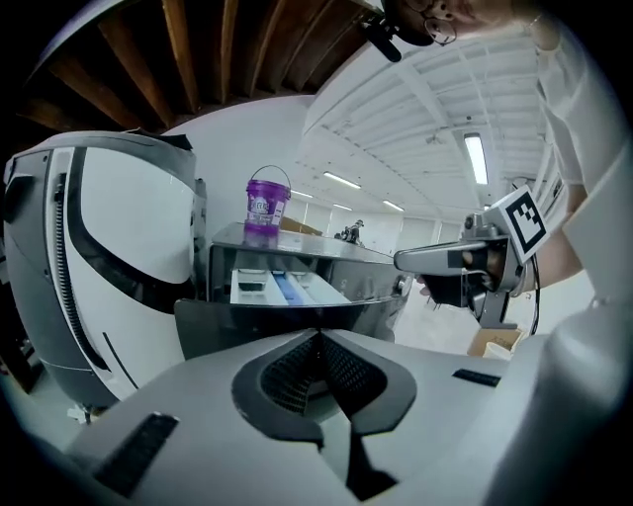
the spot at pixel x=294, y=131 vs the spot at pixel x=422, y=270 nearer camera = spot at pixel x=422, y=270
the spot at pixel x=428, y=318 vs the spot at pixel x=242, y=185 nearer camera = spot at pixel x=242, y=185
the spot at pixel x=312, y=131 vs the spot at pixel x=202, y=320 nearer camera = spot at pixel x=202, y=320
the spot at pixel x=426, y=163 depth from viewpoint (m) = 2.22
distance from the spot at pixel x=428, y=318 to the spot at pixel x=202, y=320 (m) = 3.17
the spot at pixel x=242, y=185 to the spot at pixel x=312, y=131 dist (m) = 1.60
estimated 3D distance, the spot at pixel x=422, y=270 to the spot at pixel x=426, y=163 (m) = 3.37
